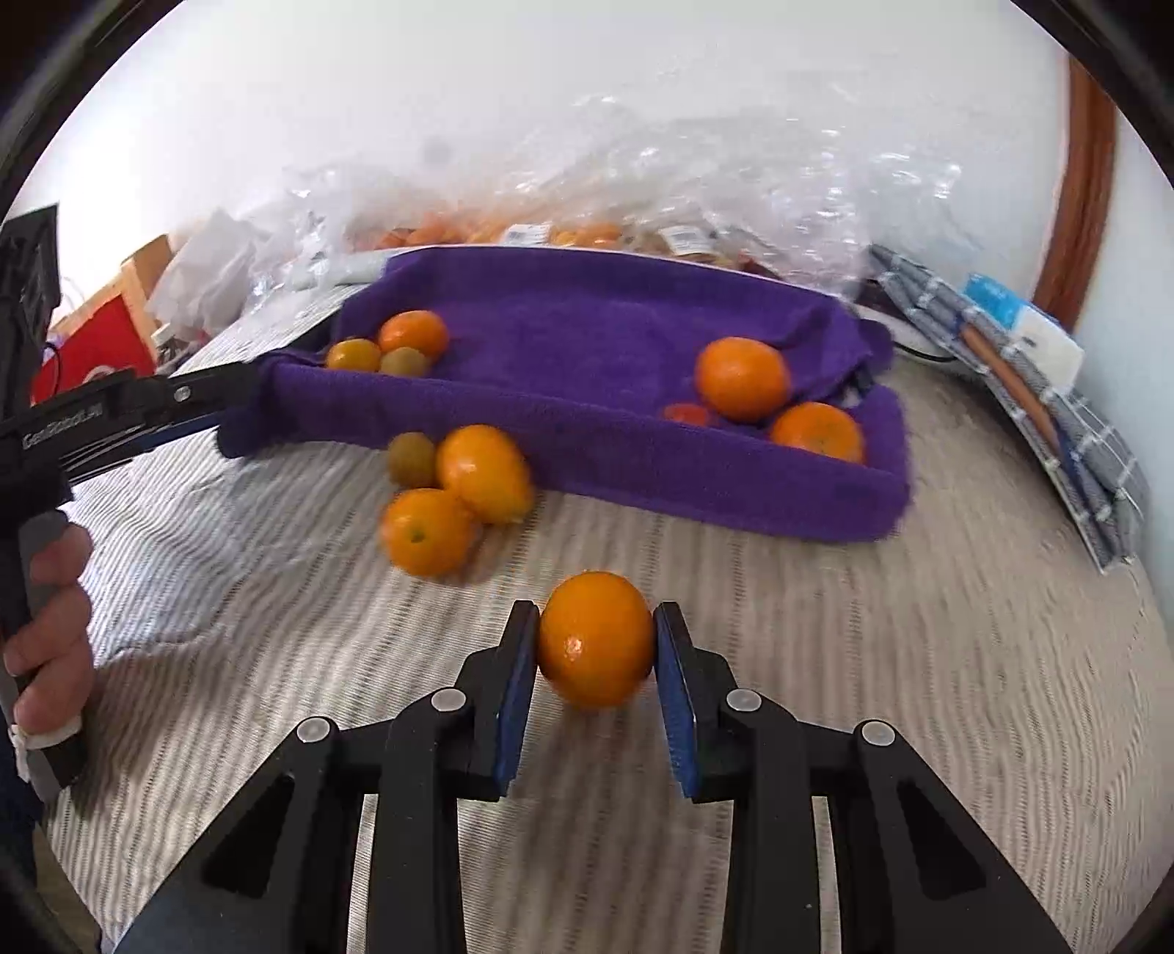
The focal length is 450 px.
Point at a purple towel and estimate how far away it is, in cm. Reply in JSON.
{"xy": [572, 349], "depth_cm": 25.8}
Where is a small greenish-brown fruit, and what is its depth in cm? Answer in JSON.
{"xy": [405, 362], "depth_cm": 21.4}
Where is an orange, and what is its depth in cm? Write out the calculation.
Pixel: (596, 641)
Endpoints: (538, 639), (654, 639)
Apparent span = 654 - 538 = 116 px
True span ≈ 2.8 cm
Depth = focal length · true span / apparent span = 450 · 2.8 / 116 = 10.9 cm
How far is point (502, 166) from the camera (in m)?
0.396
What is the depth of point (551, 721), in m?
0.120
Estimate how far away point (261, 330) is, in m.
0.326
